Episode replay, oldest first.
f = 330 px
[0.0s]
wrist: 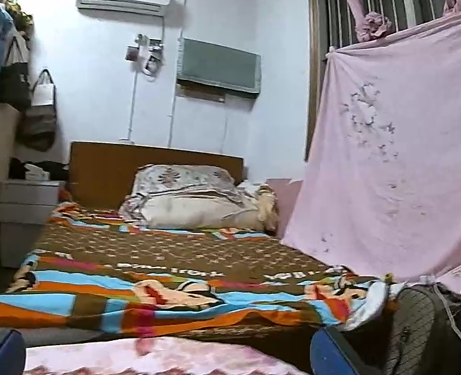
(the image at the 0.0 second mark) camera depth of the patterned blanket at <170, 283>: 3 feet.
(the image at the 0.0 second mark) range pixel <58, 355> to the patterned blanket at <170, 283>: 2 feet.
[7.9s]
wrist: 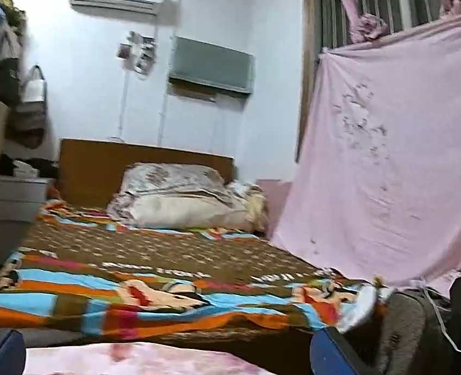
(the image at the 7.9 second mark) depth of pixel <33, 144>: 7 feet.
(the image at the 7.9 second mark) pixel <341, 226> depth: 5 feet.
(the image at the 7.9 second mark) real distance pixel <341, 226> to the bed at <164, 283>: 3 feet.
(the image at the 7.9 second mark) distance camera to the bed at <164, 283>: 3 feet.
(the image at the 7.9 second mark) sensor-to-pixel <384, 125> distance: 5 feet.
